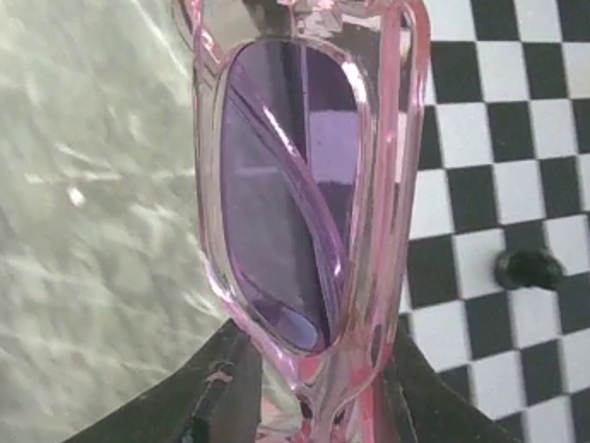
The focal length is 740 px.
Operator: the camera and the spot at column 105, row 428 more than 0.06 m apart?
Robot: yes
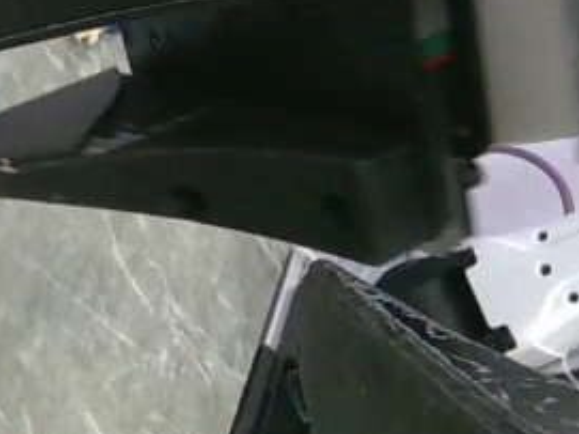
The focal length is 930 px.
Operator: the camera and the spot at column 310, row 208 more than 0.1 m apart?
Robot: yes
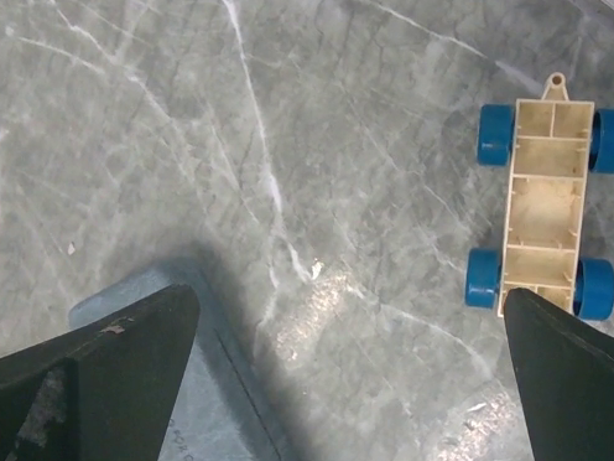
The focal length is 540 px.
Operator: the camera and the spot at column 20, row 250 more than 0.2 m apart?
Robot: yes
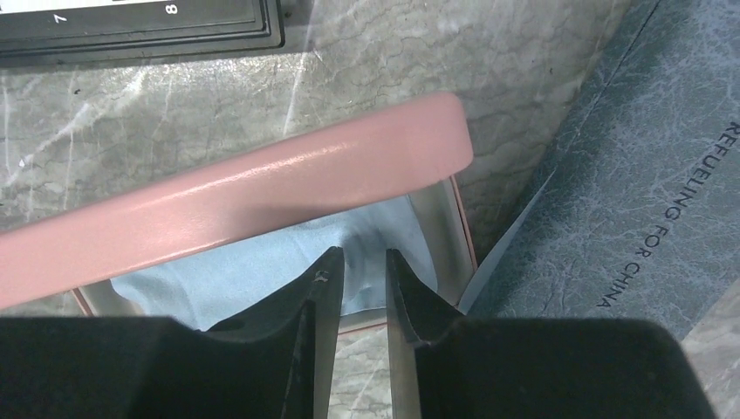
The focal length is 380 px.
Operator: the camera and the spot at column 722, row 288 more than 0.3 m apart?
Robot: no
